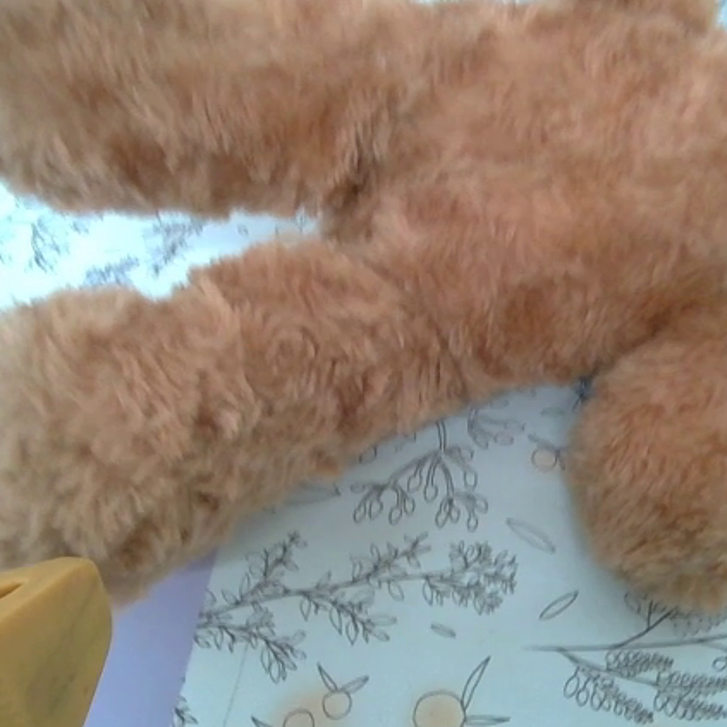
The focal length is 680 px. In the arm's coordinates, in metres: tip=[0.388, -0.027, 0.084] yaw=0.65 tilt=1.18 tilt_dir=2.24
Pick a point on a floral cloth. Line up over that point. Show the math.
Floral cloth: at (423, 612)
Where the gripper would land: (448, 719)
Offset right in the picture ≈ -0.007 m
Offset up in the picture ≈ 0.023 m
Picture right, in the arm's axes = (cos(yaw), sin(yaw)) = (cos(0.65), sin(0.65)) = (0.796, 0.605)
Picture up, in the arm's axes = (-sin(yaw), cos(yaw)) = (-0.605, 0.796)
Move = offset right × picture right + offset up × picture up = -0.007 × (0.796, 0.605) + 0.023 × (-0.605, 0.796) = (-0.019, 0.014) m
Target = tip + move = (0.388, -0.027) + (-0.019, 0.014) = (0.369, -0.013) m
Distance to move = √((-0.019)² + 0.014²) = 0.024 m
Already lined up (within 0.02 m)? 0.024 ≥ 0.02, so no
